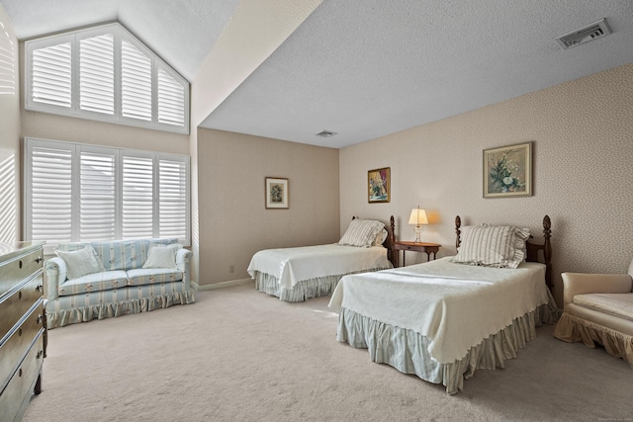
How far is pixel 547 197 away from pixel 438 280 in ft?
6.47

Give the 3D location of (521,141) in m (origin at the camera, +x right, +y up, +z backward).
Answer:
(2.52, 0.85, -3.75)

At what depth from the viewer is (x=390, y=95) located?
3680mm

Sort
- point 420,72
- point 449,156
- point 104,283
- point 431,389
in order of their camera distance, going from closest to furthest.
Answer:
1. point 431,389
2. point 420,72
3. point 104,283
4. point 449,156

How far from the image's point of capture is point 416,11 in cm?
218

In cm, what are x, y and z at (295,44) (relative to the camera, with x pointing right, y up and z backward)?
(-18, 141, -259)

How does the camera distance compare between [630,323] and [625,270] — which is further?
[625,270]

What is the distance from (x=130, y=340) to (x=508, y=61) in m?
4.54

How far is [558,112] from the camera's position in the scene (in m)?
3.44

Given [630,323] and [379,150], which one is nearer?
[630,323]

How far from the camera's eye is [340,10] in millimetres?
2174

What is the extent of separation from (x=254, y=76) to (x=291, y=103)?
0.80 m

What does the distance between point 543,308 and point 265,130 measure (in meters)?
4.51

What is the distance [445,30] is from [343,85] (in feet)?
4.04

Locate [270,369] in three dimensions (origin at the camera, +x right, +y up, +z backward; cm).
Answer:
(-36, -126, -243)

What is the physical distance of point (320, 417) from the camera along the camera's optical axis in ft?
6.05

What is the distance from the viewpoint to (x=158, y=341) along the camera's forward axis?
2.99 meters

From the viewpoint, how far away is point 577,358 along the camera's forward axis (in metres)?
2.53

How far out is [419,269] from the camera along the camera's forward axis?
321 centimetres

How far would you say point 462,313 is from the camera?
2180 mm

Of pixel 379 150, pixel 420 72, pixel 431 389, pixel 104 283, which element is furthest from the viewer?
pixel 379 150

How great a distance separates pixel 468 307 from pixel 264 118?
141 inches

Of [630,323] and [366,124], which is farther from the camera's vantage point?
[366,124]
